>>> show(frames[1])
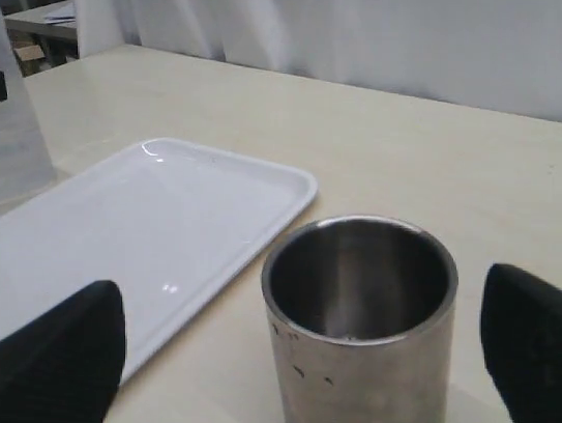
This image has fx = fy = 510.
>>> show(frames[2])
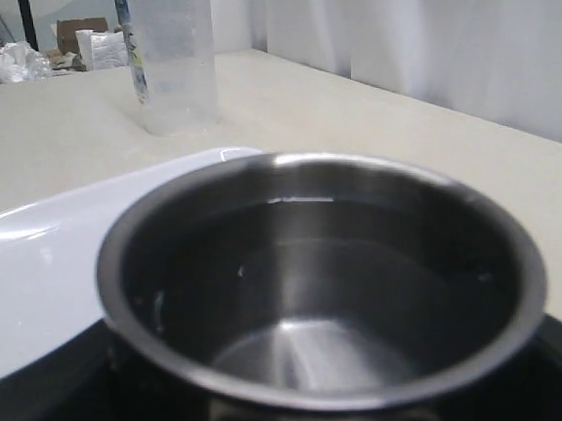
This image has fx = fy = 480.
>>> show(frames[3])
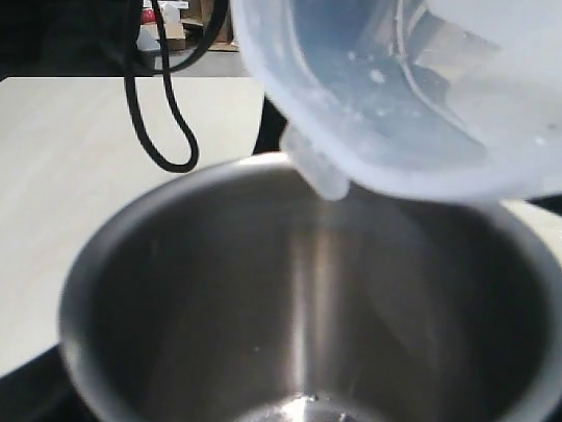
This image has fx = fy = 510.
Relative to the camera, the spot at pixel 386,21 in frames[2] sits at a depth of 19.1 inches.
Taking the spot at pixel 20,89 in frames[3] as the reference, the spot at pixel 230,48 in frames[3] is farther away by 111.4 inches.
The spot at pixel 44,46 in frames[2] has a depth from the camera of 141.4 inches.
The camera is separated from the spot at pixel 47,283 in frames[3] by 10.6 inches.
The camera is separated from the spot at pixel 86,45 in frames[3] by 36.1 inches.
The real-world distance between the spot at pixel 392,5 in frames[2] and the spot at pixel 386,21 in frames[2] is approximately 0.7 inches.
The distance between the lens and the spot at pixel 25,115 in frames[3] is 18.2 inches.
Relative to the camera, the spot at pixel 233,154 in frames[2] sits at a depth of 13.3 inches.
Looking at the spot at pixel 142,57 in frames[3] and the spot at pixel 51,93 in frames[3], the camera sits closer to the spot at pixel 51,93 in frames[3].
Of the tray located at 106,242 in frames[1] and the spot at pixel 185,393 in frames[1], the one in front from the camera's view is the spot at pixel 185,393 in frames[1].
